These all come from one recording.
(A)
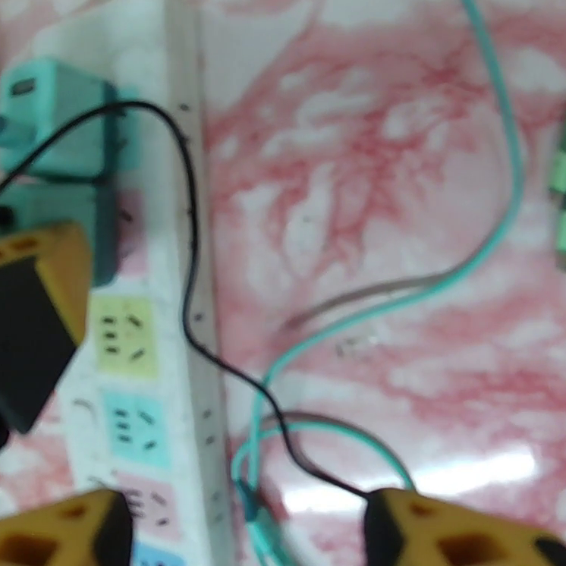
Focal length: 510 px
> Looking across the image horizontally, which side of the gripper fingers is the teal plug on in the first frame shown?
Left.
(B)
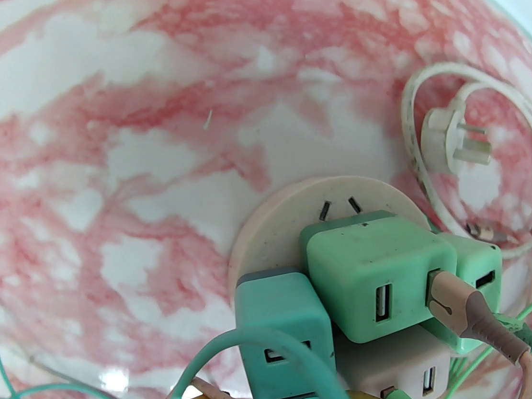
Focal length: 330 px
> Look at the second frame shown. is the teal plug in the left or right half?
Right.
